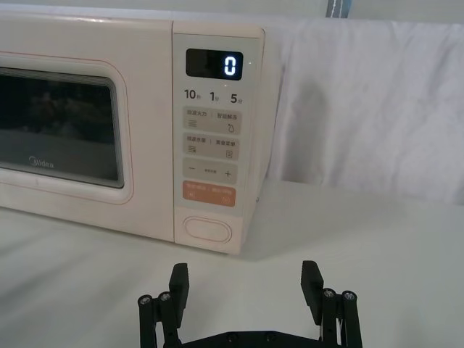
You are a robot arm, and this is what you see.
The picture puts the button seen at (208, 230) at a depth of 32.5 centimetres.
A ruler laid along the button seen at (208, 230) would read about 5.6 centimetres.
